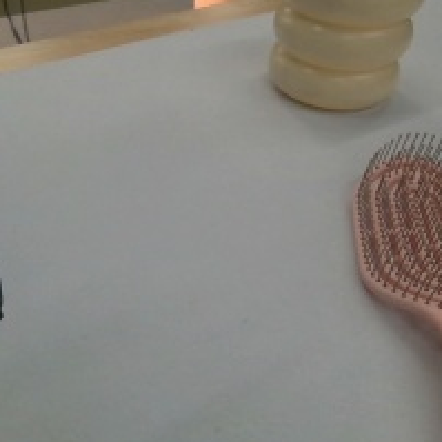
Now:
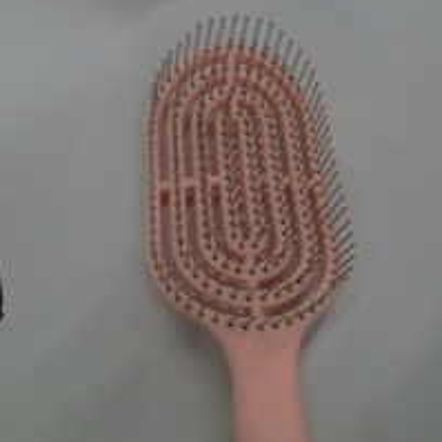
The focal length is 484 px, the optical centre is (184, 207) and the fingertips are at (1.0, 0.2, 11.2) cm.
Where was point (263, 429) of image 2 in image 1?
out of view
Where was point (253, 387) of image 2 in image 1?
out of view
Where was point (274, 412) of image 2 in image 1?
out of view
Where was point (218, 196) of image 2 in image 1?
[413, 242]
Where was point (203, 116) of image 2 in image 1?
[398, 196]
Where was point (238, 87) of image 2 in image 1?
[423, 181]
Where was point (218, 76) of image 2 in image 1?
[408, 173]
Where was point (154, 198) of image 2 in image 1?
[364, 239]
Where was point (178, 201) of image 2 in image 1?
[383, 241]
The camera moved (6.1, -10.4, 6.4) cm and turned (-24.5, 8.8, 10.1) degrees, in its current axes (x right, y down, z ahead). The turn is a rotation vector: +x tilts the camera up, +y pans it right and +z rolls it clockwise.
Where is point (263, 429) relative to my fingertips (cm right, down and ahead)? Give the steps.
In image 1: out of view, so can't triangulate
Estimated depth ≈ 13.9 cm
Right of the camera = (x - centre x) × depth / focal length = (263 - 184) × 13.9 / 484 = 2.3 cm
Down from the camera = (y - centre y) × depth / focal length = (429 - 207) × 13.9 / 484 = 6.4 cm
From the fingertips = (right, down, depth) - fingertips = (2.3, 6.4, 13.9) - (1.0, 0.2, 11.2) = (1.3, 6.2, 2.7) cm
Between the fingers? no
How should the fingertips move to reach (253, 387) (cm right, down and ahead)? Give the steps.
In image 1: out of view, so can't triangulate
Estimated depth ≈ 14.5 cm
Right of the camera = (x - centre x) × depth / focal length = (253 - 184) × 14.5 / 484 = 2.1 cm
Down from the camera = (y - centre y) × depth / focal length = (387 - 207) × 14.5 / 484 = 5.4 cm
From the fingertips = (right, down, depth) - fingertips = (2.1, 5.4, 14.5) - (1.0, 0.2, 11.2) = (1.1, 5.2, 3.3) cm
Between the fingers? no
